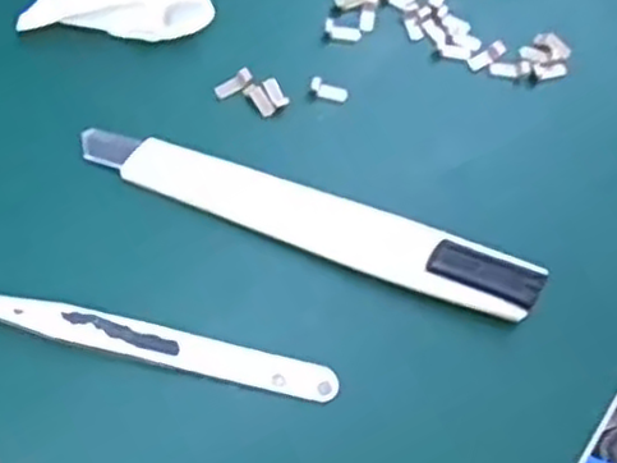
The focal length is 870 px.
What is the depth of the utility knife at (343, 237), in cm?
26.3
